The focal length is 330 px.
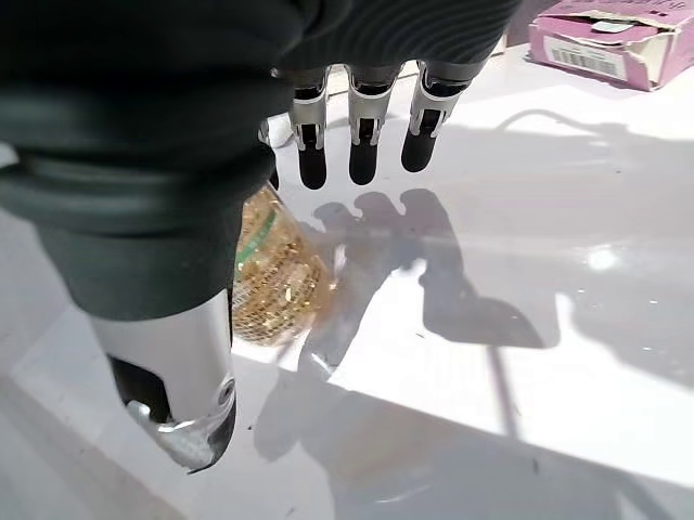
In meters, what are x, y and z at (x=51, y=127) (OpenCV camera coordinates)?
(-0.036, -0.017, 0.041)

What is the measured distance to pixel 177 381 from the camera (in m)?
0.065

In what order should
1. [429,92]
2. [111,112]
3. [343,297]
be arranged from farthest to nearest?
[343,297] > [429,92] > [111,112]

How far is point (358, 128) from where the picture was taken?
120 mm

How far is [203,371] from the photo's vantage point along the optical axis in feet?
0.217

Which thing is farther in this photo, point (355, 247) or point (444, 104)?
point (355, 247)

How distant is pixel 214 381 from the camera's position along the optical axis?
2.74 inches

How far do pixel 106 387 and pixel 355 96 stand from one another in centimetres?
17.9

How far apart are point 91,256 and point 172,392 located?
0.102 ft

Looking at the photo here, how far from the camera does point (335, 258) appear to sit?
0.162 metres

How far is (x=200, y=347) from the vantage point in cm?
6.3

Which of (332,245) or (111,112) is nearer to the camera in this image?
(111,112)

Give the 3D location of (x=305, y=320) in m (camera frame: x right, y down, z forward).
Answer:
(-0.016, 0.024, 0.143)

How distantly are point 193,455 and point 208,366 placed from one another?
27 mm

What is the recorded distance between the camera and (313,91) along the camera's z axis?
0.109 metres

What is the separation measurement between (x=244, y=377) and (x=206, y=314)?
8.9cm

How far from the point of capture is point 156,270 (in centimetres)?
5.2
